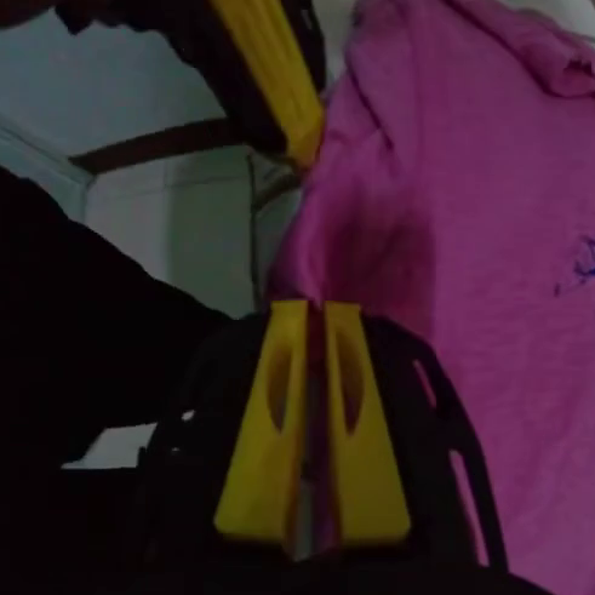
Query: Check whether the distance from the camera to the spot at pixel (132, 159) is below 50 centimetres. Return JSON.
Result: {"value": false}
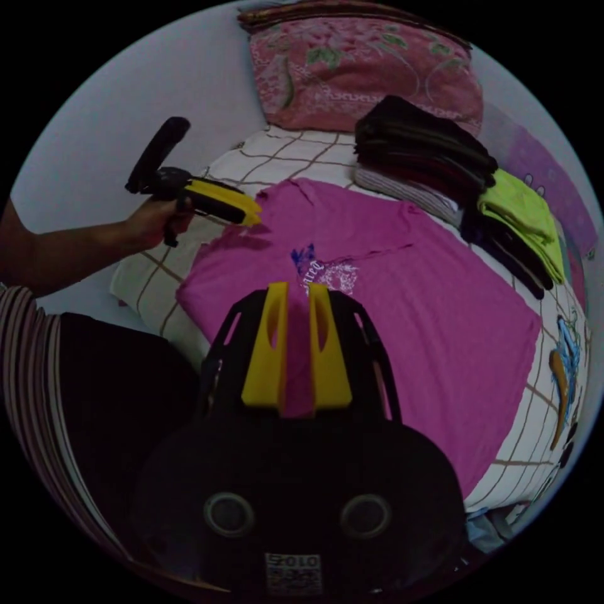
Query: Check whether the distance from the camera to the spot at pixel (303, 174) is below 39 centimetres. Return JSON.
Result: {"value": false}
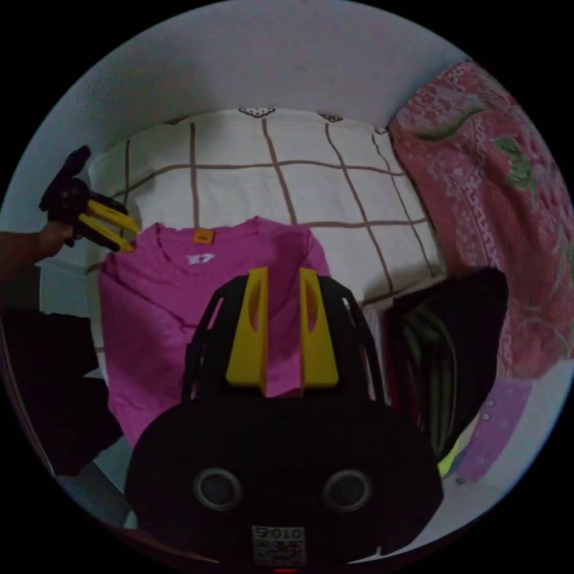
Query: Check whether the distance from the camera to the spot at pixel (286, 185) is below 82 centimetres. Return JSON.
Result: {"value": true}
